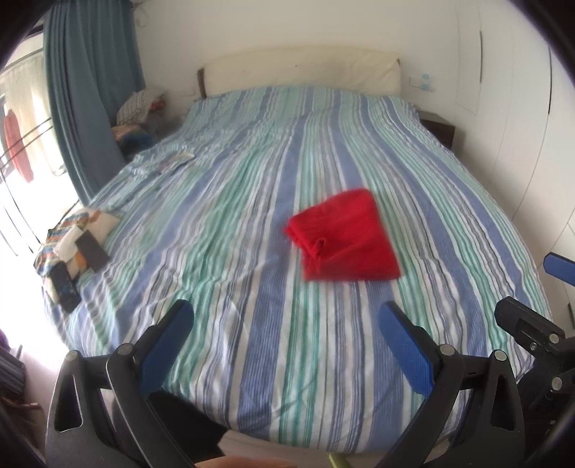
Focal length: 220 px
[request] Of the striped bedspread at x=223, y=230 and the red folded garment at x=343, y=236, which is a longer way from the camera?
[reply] The striped bedspread
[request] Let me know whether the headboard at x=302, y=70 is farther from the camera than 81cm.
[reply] Yes
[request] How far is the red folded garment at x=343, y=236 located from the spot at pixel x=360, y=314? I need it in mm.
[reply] Approx. 161mm
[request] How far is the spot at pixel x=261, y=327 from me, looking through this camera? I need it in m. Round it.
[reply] Approx. 0.35m
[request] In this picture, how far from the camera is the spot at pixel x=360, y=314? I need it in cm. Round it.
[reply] Approx. 34cm
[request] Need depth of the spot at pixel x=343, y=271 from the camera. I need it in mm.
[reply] Approx. 386mm
